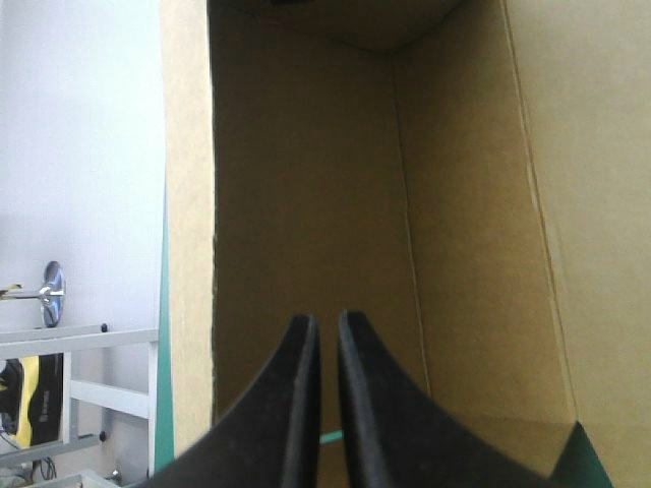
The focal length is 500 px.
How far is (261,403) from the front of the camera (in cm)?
7.9

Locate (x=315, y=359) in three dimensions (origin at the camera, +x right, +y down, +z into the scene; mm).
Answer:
(-1, 27, 98)

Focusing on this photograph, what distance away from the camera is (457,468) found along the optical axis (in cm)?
6.1

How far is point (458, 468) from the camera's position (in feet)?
0.199

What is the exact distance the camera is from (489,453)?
64 millimetres

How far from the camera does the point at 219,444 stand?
6.8 cm

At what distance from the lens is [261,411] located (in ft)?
0.253

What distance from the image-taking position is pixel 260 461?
63mm

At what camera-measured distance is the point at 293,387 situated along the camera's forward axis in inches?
3.29

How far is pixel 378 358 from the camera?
0.093 meters
